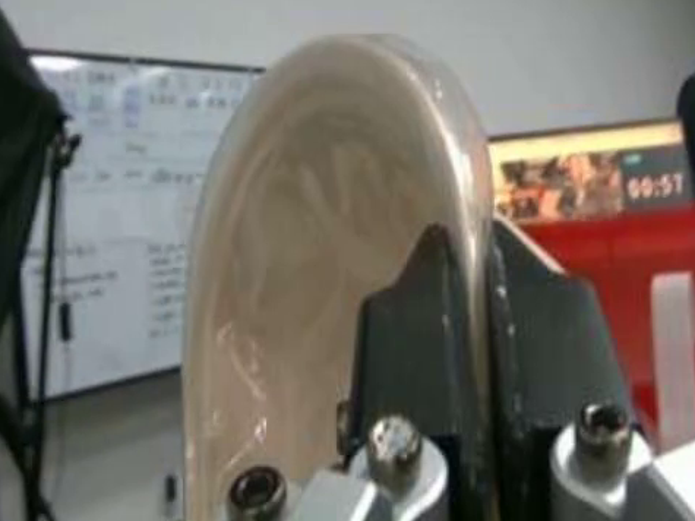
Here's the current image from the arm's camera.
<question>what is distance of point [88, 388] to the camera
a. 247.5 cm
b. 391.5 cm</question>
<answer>a</answer>
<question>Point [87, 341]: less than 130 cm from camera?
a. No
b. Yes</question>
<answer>a</answer>
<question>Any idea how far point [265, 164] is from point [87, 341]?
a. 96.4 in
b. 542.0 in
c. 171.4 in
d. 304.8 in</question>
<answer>a</answer>
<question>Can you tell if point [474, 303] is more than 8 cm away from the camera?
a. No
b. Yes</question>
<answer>b</answer>
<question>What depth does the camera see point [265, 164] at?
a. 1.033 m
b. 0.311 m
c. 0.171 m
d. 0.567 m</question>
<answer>c</answer>
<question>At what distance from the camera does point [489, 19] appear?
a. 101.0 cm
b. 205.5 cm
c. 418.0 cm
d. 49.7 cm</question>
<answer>c</answer>
